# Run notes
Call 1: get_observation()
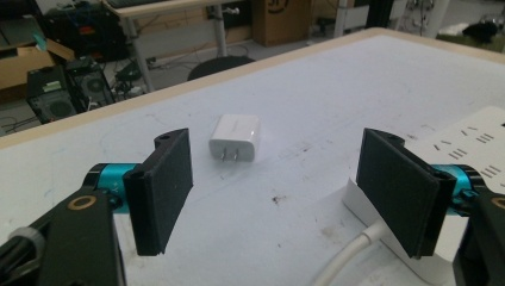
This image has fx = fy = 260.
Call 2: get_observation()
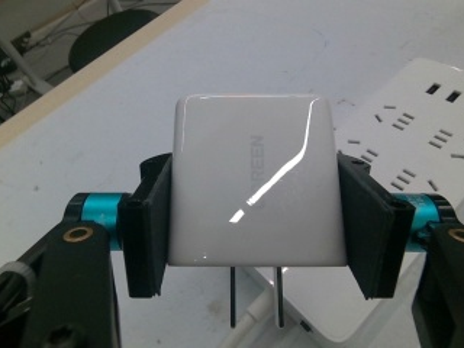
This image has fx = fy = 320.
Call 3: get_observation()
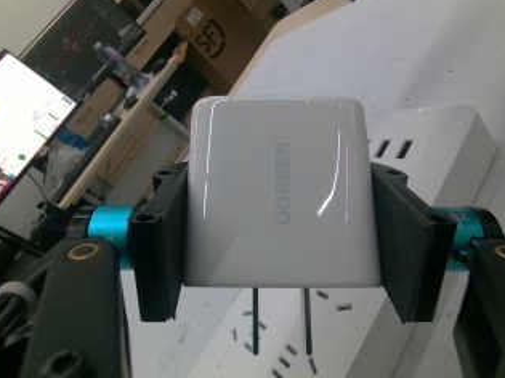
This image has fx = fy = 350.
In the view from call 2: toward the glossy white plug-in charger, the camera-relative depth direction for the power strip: closer
